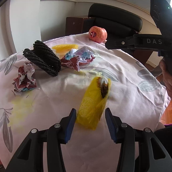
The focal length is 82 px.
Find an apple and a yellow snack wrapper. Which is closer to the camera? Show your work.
Apple: pixel (98, 34), depth ≈ 27.1 cm
Yellow snack wrapper: pixel (93, 103), depth ≈ 12.4 cm
Comparison: 12.4 < 27.1
Closer to the camera: yellow snack wrapper
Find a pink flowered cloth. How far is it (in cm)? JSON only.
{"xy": [124, 92], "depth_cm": 17.7}
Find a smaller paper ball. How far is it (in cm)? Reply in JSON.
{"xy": [24, 78], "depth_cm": 12.8}
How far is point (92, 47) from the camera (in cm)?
27.2
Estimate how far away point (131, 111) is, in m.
0.151
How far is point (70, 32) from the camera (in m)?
0.643
